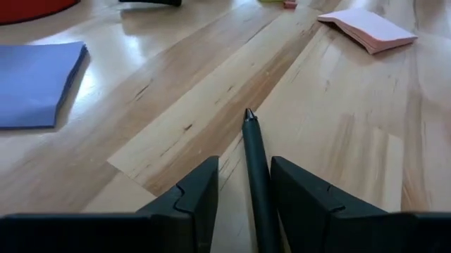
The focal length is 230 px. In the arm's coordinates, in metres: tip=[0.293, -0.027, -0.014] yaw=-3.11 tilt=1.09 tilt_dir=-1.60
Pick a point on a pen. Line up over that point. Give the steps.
Pen: pixel (255, 169)
Where the gripper would land: (247, 168)
Offset right in the picture ≈ 0.004 m
Offset up in the picture ≈ 0.000 m
Picture right, in the arm's axes = (cos(yaw), sin(yaw)) = (cos(-3.11), sin(-3.11)) = (-1.000, -0.032)
Picture up, in the arm's axes = (-sin(yaw), cos(yaw)) = (0.032, -1.000)
Move = offset right · picture right + offset up · picture up = 0.004 · (-1.000, -0.032) + 0.000 · (0.032, -1.000) = (-0.004, 0.000) m
Goal = tip + move = (0.293, -0.027) + (-0.004, 0.000) = (0.289, -0.027) m
Distance to move = √((-0.004)² + 0.000²) = 0.004 m
Already lined up (within 0.02 m)? 0.004 < 0.02, so yes
